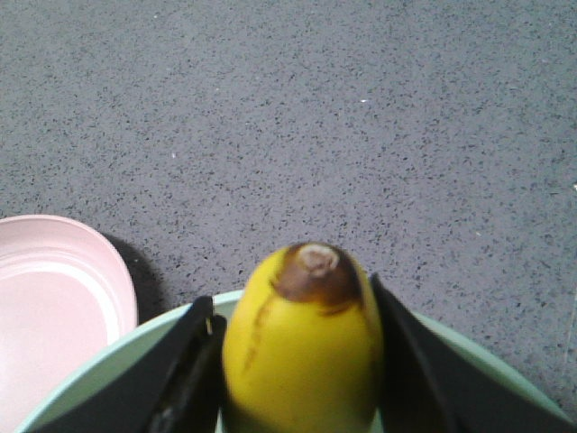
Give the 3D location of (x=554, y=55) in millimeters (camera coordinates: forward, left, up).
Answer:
(331, -198, 111)

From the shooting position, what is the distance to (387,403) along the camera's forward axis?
0.109m

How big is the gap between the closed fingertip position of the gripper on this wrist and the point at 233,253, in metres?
0.165

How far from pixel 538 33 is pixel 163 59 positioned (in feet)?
1.038

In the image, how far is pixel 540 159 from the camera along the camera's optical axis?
0.281 m

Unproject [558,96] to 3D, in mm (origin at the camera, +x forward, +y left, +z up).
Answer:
(308, -187, 75)

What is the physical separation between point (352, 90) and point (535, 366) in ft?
0.733

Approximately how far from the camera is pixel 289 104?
35.0 cm

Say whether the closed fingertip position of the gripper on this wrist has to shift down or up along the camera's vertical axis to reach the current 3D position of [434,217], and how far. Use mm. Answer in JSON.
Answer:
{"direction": "up", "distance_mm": 25}

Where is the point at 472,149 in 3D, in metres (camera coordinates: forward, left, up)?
(0.294, -0.123, 0.037)

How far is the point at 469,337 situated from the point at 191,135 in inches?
9.45

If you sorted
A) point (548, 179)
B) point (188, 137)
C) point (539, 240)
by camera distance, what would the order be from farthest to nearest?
1. point (188, 137)
2. point (548, 179)
3. point (539, 240)

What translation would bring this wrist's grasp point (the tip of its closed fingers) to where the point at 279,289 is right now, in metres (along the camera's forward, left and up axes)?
(-0.023, 0.004, 0.014)

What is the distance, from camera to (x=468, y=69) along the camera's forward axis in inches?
13.29

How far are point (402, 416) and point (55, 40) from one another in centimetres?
50.5

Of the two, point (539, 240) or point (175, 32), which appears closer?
point (539, 240)

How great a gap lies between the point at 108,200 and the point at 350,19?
10.21 inches

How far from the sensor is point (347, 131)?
323 mm

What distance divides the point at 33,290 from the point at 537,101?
0.356 metres

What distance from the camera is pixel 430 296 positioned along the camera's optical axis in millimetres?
242

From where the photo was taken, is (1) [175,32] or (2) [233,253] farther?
(1) [175,32]

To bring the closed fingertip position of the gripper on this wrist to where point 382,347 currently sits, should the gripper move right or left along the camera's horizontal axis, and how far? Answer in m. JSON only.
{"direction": "right", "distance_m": 0.018}

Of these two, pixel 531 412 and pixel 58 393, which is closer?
pixel 531 412

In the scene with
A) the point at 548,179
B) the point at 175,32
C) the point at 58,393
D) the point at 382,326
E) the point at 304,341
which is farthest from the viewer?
the point at 175,32

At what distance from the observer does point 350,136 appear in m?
0.320

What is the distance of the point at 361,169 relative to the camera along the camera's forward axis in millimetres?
301

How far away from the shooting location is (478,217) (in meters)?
0.265
